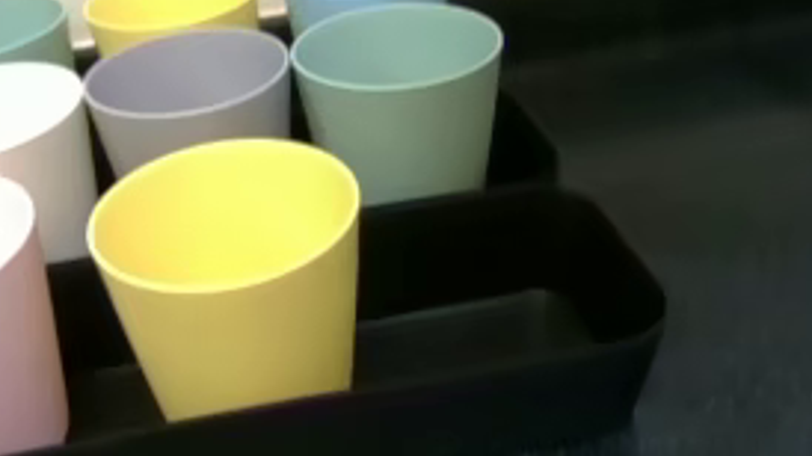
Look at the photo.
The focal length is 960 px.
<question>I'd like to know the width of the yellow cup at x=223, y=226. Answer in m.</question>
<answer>0.068 meters</answer>
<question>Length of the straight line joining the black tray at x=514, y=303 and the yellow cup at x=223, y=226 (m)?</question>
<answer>0.117 meters</answer>
